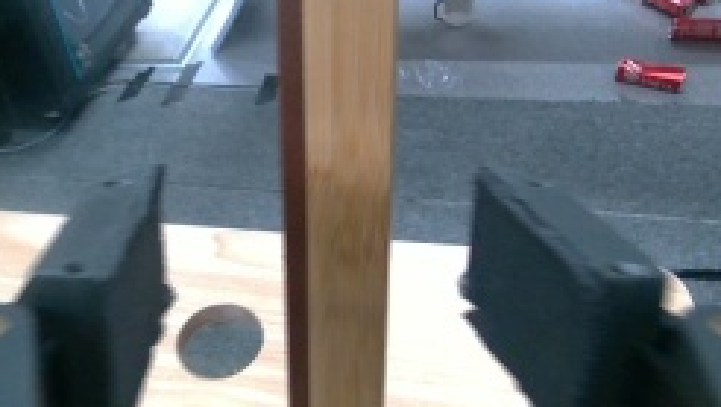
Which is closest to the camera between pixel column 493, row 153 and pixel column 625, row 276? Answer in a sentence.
Pixel column 625, row 276 is nearer the lens.

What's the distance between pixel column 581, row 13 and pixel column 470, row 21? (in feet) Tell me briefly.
Approximately 1.0 ft.

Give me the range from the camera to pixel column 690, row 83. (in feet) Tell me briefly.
5.5 ft, roughly.

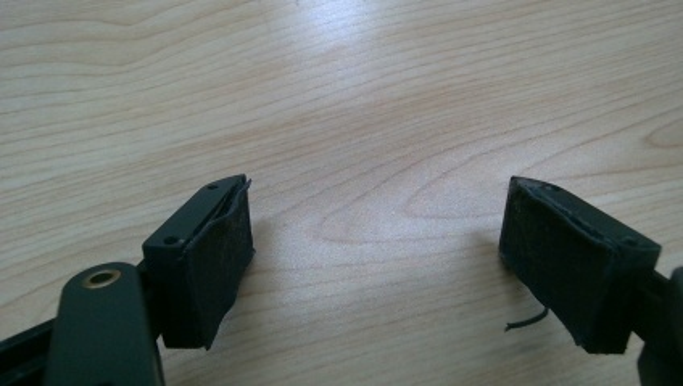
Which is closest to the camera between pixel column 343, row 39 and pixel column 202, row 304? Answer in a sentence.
Pixel column 202, row 304 is nearer the lens.

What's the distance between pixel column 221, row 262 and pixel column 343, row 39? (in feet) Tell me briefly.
Approximately 0.4 ft.

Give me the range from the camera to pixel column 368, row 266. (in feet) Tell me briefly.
0.3 ft, roughly.

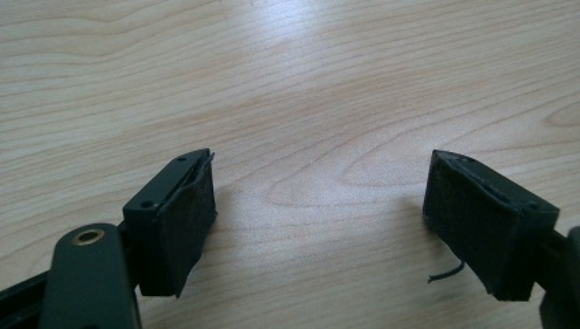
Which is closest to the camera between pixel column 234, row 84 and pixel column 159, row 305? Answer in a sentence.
Pixel column 159, row 305 is nearer the lens.

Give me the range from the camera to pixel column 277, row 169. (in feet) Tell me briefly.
0.4 ft, roughly.

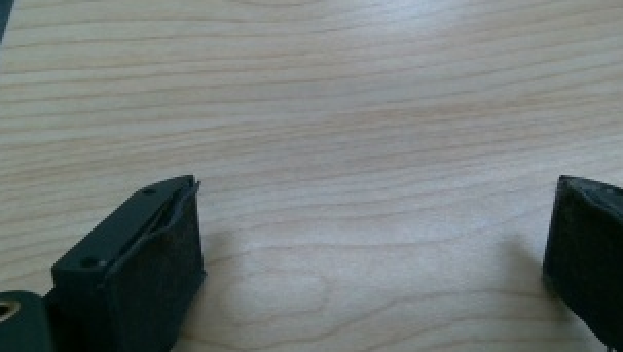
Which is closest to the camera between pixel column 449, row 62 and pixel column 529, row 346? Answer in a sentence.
Pixel column 529, row 346 is nearer the lens.

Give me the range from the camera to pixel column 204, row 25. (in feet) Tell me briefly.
0.5 ft, roughly.

